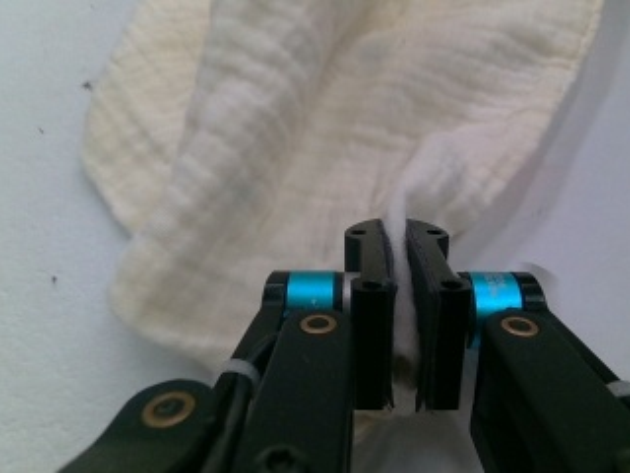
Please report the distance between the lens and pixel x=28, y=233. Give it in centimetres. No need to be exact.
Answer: Estimated at 15 centimetres.
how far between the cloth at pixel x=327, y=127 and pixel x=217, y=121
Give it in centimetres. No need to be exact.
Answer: Around 5 centimetres, point to point.
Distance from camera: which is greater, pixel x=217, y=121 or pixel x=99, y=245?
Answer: I think pixel x=99, y=245.
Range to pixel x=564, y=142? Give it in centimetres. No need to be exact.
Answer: It's roughly 15 centimetres from the lens.
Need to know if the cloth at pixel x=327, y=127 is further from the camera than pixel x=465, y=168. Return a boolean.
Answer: true
